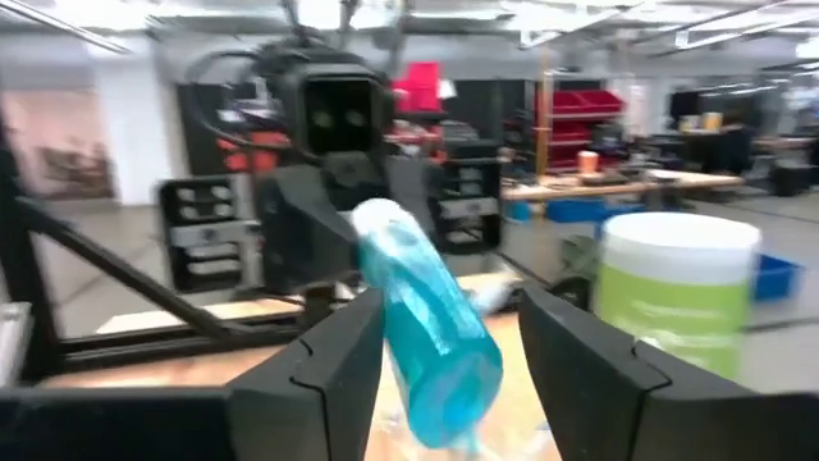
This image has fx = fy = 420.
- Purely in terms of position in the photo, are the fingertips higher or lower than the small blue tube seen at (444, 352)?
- Higher
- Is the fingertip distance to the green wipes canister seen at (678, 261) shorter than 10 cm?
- Nope
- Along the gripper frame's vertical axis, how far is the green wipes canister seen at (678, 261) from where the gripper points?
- 6.8 cm down
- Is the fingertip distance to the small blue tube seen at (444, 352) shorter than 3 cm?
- Yep
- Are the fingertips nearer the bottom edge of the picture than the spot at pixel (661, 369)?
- Nope
